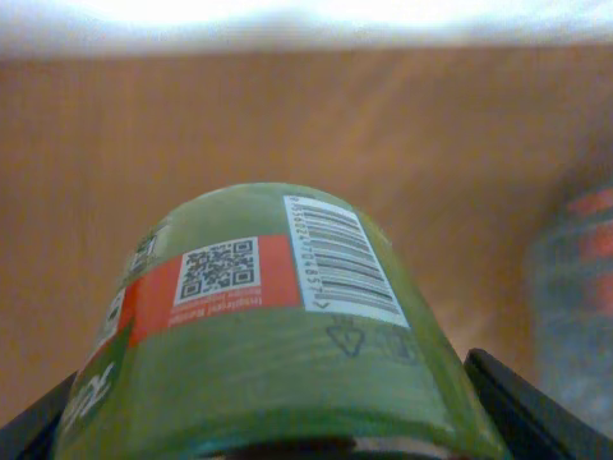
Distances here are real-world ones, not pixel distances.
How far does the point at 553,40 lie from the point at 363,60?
192 millimetres

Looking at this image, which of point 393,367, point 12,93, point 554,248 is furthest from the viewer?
point 12,93

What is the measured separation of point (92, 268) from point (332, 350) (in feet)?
1.234

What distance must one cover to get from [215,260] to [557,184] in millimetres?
405

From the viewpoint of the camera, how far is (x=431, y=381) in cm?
6.3

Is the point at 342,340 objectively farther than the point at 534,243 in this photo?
No

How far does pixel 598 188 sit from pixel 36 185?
52.7 cm

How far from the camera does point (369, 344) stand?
0.207 feet

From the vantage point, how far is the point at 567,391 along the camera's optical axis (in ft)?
1.138

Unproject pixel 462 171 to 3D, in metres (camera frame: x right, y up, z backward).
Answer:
(0.148, 0.055, -0.389)

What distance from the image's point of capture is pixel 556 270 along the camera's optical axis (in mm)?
360

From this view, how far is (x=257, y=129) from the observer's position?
0.394 meters

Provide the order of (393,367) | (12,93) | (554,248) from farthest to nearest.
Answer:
(12,93) > (554,248) > (393,367)

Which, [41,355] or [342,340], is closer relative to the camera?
[342,340]

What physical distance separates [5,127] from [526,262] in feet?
1.662

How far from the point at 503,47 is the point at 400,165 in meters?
0.160

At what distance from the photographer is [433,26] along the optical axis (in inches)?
15.95

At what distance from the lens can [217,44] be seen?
40.4cm

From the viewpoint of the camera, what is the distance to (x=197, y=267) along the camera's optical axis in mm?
76

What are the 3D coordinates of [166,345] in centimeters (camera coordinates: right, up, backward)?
(-2.1, -1.8, -6.3)

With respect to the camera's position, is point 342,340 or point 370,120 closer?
point 342,340

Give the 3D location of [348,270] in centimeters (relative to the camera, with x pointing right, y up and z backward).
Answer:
(0.8, -0.7, -7.7)

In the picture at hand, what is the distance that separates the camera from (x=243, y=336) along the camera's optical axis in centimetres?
6.1
